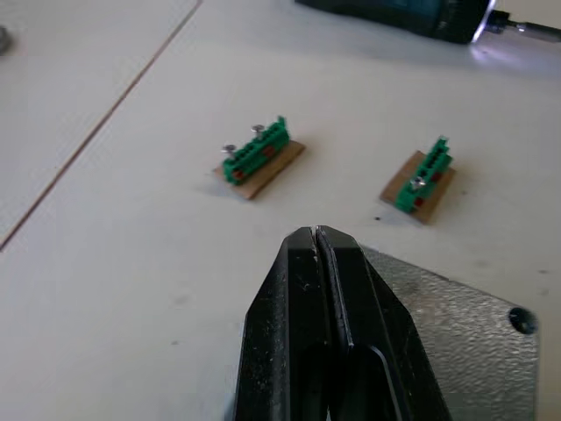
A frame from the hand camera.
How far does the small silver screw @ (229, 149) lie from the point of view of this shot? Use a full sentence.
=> The z-distance from the camera to the small silver screw @ (229, 149) is 18.0 cm.
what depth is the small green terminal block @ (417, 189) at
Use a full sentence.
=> The range from the camera to the small green terminal block @ (417, 189) is 17.4 cm.
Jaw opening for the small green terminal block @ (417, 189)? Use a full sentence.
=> In reality, the small green terminal block @ (417, 189) is 1.2 cm wide.
